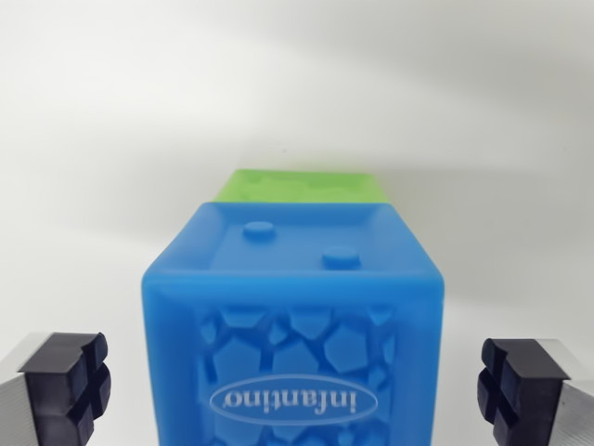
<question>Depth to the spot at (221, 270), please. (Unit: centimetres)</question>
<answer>8.6 cm</answer>
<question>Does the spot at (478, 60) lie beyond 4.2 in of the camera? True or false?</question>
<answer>true</answer>
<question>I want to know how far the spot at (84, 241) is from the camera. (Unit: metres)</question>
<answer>0.192 m</answer>
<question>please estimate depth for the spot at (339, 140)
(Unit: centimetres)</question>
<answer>18.0 cm</answer>
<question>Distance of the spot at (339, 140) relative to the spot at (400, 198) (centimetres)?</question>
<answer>3.4 cm</answer>
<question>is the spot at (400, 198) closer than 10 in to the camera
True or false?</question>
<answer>true</answer>
